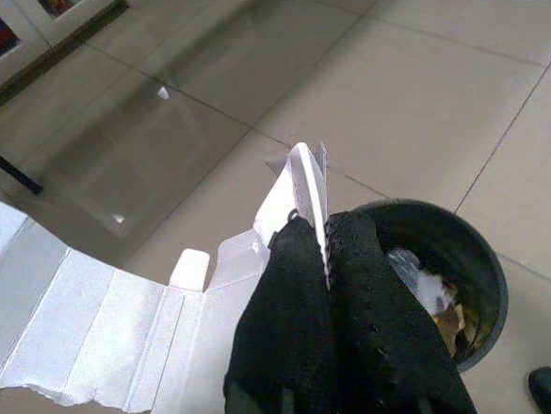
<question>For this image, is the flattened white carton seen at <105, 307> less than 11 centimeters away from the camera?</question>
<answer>No.</answer>
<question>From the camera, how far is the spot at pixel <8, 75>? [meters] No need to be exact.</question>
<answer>1.25 meters.</answer>
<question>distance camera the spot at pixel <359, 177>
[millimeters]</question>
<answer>880 millimeters.</answer>
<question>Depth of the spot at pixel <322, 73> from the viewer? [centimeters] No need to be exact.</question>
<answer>107 centimeters.</answer>
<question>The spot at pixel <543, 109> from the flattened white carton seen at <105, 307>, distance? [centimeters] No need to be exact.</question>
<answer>106 centimeters.</answer>
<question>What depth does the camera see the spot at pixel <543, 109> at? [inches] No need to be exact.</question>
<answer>35 inches.</answer>
